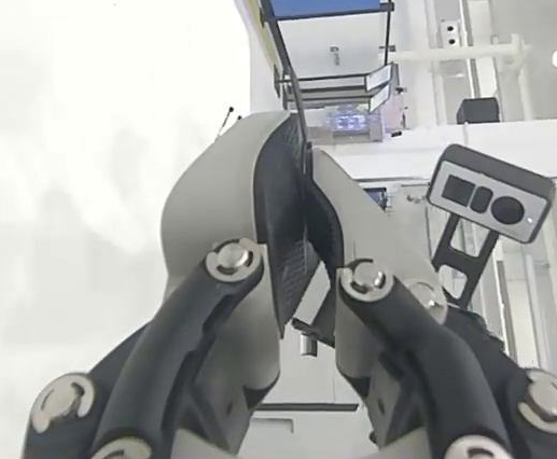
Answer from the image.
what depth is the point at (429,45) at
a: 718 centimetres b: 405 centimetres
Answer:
b
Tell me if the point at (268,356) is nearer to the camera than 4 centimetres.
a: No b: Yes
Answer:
a
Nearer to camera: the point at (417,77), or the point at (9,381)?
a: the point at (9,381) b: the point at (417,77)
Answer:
a
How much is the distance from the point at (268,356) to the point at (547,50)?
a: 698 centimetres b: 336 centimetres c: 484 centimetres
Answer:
c
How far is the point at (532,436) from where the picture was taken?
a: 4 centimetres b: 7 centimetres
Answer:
b
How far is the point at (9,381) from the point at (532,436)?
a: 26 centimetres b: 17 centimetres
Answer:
a
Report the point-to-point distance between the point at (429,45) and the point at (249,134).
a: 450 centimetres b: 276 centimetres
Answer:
a
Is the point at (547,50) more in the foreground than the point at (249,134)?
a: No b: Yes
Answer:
a
